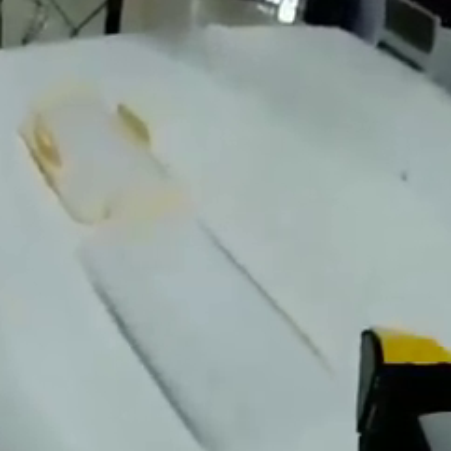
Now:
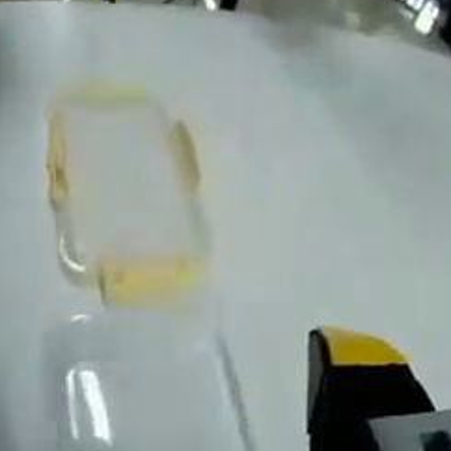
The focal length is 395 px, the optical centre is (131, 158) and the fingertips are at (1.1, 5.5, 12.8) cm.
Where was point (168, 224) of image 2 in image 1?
[140, 175]
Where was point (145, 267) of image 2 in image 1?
[134, 202]
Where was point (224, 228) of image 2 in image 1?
[186, 174]
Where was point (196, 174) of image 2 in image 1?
[146, 136]
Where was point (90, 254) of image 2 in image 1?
[93, 215]
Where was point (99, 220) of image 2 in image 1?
[91, 184]
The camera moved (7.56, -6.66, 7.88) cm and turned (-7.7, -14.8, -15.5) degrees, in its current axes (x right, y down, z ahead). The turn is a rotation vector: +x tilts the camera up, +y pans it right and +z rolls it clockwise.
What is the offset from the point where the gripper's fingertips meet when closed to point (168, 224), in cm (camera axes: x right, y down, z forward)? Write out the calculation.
Match in image 1: (140, 175)
Lens distortion: small
Corrected for the turn = (140, 175) rotated by (7.7, 14.8, 15.5) degrees = (246, 138)
Disparity in y = 138 − 224 = -86 px
Pixels from centre = 138 − 158 = -20 px
Depth = (focal length × move down − pixels from centre × move ahead) / disparity = (395 × (-6.66) − (-20) × 7.88) / (-86) = (-2630.7 − (-157.6)) / (-86) = -2473.1 / (-86) = 28.8 cm
Right of the camera = (x − centre x) × depth / focal length = (168 − 131) × 28.8 / 395 = 2.7 cm
Down from the camera = (y − centre y) × depth / focal length = (224 − 158) × 28.8 / 395 = 4.8 cm
Offset = (right, down, depth) − fingertips = (2.7, 4.8, 28.8) − (1.1, 5.5, 12.8) = (1.6, -0.7, 16.0) cm
Between the fingers? no
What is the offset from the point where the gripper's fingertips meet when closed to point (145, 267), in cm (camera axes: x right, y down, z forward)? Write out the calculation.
Match in image 1: (134, 202)
Lens distortion: small
Corrected for the turn = (134, 202) rotated by (7.7, 14.8, 15.5) degrees = (232, 163)
Disparity in y = 163 − 267 = -104 px
Pixels from centre = 163 − 158 = 5 px
Depth = (focal length × move down − pixels from centre × move ahead) / disparity = (395 × (-6.66) − 5 × 7.88) / (-104) = (-2630.7 − 39.4) / (-104) = -2670.1 / (-104) = 25.7 cm
Right of the camera = (x − centre x) × depth / focal length = (145 − 131) × 25.7 / 395 = 0.9 cm
Down from the camera = (y − centre y) × depth / focal length = (267 − 158) × 25.7 / 395 = 7.1 cm
Offset = (right, down, depth) − fingertips = (0.9, 7.1, 25.7) − (1.1, 5.5, 12.8) = (-0.2, 1.6, 12.9) cm
Between the fingers? no
